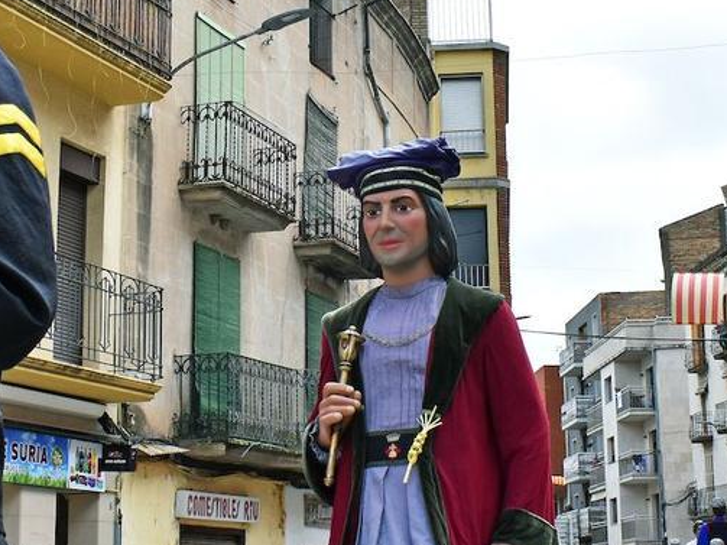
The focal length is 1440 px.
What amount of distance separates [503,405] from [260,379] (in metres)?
17.2

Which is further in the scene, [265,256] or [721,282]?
[721,282]

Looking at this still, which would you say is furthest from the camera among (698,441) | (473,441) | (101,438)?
(698,441)

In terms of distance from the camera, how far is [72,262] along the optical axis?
57.3ft

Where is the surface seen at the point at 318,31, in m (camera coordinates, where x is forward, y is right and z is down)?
(25.70, -0.81, -4.34)

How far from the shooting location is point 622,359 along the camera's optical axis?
259 feet

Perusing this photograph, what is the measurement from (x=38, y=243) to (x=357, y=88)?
2588 cm

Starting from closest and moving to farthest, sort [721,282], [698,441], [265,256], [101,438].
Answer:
[101,438], [265,256], [721,282], [698,441]

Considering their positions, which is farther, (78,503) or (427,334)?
(78,503)

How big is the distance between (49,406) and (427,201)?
13.0 metres

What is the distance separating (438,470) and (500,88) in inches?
1359

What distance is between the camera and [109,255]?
59.5 ft

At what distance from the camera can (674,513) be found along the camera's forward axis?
2799 inches

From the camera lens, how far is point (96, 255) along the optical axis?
18.1m

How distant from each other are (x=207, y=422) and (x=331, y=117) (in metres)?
8.11

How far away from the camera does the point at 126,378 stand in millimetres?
17642

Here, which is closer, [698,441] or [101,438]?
[101,438]

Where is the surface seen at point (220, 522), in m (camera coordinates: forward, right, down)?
(20.84, -2.08, 3.62)

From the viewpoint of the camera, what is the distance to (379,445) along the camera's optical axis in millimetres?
4271

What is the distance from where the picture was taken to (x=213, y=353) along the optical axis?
2051 centimetres

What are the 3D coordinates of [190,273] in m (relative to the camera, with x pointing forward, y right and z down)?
(20.34, -2.47, 0.02)

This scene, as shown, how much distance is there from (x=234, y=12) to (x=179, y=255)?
176 inches

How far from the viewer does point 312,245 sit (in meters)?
23.8
